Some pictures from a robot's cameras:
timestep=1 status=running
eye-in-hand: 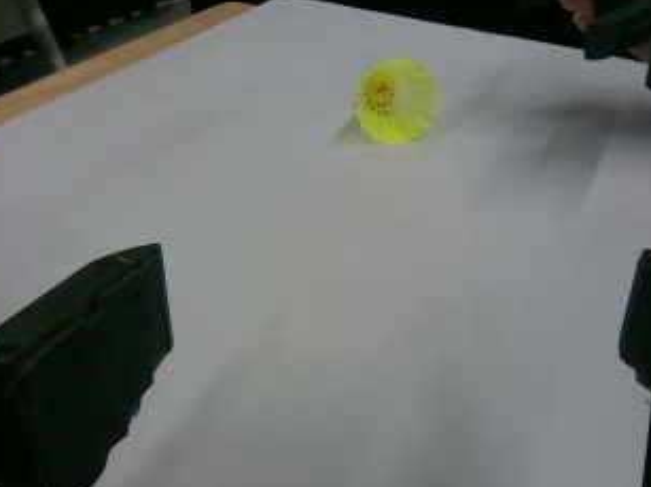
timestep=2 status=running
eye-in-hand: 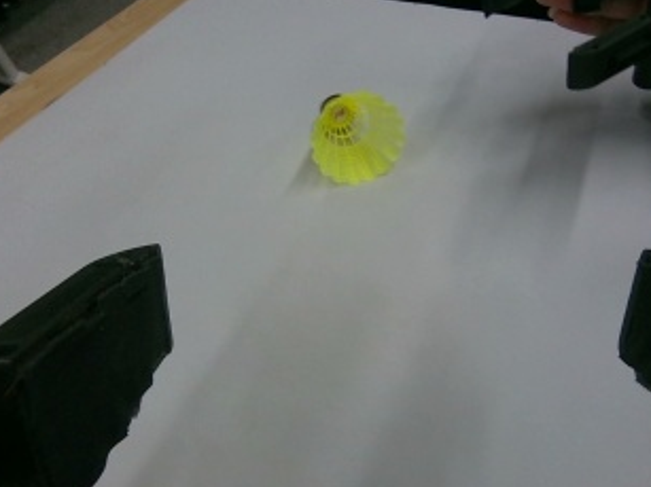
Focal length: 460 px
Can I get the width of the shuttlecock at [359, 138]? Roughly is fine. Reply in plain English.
The real width of the shuttlecock at [359, 138] is roughly 65 mm.
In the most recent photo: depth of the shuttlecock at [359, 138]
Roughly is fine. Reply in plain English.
The distance between the lens and the shuttlecock at [359, 138] is 320 mm.
